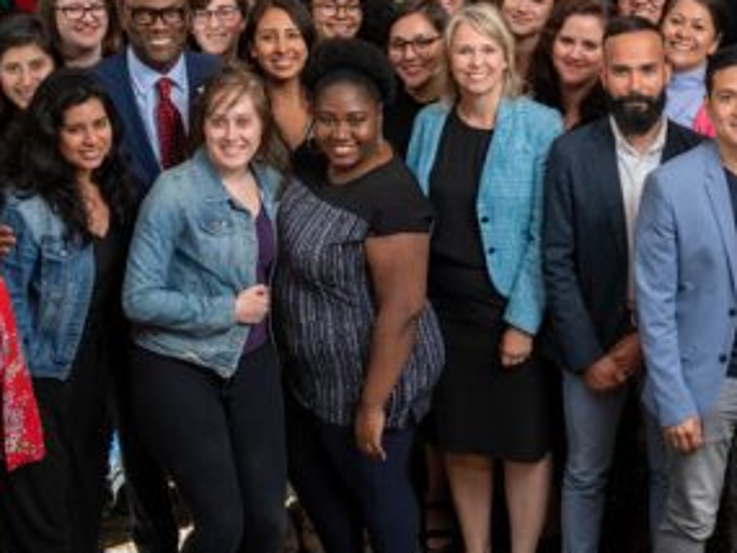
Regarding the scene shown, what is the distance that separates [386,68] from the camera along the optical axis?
16.3ft

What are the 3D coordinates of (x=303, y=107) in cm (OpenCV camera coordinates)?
(-17, -44, 532)

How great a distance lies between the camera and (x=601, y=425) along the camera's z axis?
5.17 m

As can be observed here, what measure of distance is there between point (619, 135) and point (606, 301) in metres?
0.42

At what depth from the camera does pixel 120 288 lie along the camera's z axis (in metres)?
4.99

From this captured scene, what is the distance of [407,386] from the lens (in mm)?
5098

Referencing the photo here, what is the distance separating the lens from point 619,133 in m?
4.92

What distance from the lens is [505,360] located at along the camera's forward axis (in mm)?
5142

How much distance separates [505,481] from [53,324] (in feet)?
4.54

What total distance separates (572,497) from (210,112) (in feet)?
4.58

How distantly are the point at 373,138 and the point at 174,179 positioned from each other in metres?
0.49

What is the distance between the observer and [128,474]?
17.7ft

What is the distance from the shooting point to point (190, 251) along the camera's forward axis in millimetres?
4862

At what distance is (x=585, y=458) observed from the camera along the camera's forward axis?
5196 millimetres

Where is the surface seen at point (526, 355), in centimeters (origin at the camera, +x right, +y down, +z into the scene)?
(40, 20, 514)

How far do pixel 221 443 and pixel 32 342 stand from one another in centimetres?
52

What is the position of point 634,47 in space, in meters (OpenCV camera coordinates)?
(0.64, -0.55, 4.82)

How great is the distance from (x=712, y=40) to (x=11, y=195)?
6.07ft
